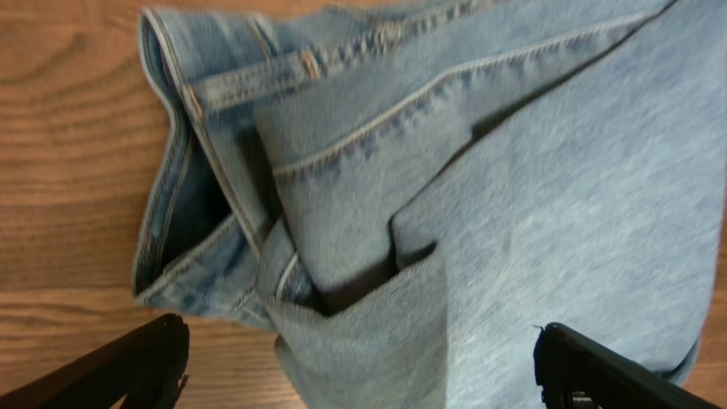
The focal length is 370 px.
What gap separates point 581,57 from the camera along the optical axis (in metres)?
0.195

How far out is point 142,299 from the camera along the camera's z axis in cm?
17.9

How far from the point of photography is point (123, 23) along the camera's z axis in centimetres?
17.6

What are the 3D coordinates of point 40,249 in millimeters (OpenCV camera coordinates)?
(-155, 21, 174)

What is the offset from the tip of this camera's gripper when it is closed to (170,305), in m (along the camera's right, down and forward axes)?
(-0.095, 0.015, 0.086)

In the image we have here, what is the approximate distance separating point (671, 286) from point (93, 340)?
0.332m

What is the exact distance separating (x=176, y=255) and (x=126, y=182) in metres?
0.044

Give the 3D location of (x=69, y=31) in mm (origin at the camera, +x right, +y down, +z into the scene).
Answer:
(-138, -82, 171)

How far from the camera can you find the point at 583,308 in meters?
0.216

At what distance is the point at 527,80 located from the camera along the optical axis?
0.189m

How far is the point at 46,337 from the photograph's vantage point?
0.177 metres

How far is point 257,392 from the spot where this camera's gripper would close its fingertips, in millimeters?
141

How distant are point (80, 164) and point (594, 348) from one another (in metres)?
0.216

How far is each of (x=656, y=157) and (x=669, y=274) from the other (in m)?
0.075

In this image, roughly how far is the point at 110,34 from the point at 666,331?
14.12 inches

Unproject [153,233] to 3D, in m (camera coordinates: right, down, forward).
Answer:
(-0.103, 0.013, 0.179)

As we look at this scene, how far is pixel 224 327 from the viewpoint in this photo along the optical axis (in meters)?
0.197

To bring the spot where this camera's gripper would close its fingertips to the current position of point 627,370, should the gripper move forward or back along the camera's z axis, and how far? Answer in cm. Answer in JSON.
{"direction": "back", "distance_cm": 2.8}

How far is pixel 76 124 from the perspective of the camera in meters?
0.174

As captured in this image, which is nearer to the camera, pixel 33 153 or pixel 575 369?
pixel 575 369

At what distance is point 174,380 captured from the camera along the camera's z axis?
0.090 metres

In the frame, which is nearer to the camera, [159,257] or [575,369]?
[575,369]

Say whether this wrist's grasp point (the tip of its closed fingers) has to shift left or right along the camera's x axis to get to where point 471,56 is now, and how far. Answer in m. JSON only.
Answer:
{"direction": "right", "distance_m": 0.054}

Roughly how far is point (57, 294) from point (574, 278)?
0.891ft

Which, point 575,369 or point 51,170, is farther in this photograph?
point 51,170
